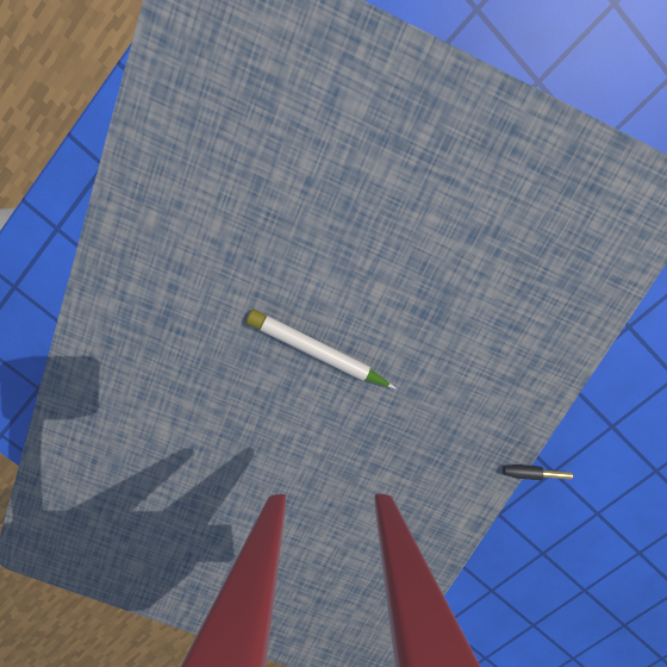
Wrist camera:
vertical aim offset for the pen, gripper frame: Up by 0.010 m.
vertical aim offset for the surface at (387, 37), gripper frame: Up by 0.153 m.
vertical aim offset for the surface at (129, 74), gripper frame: Up by 0.139 m.
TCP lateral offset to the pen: Left by 0.008 m.
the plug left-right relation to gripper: Right.
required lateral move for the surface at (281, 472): Left.
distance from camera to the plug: 0.269 m.
